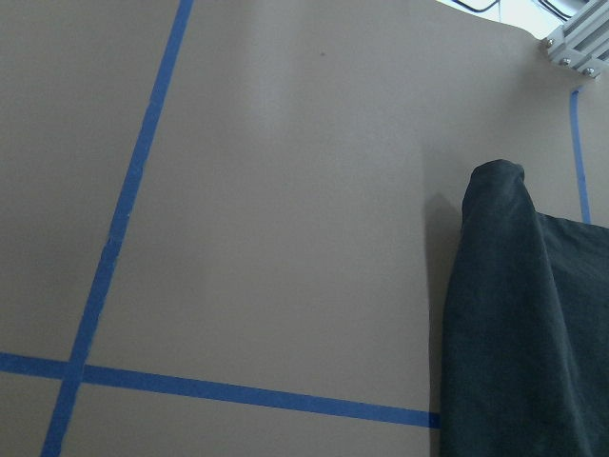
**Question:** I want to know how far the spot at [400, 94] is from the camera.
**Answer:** 399 mm.

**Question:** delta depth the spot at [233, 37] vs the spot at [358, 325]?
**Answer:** 50 mm.

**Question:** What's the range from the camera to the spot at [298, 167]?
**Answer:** 343 mm.

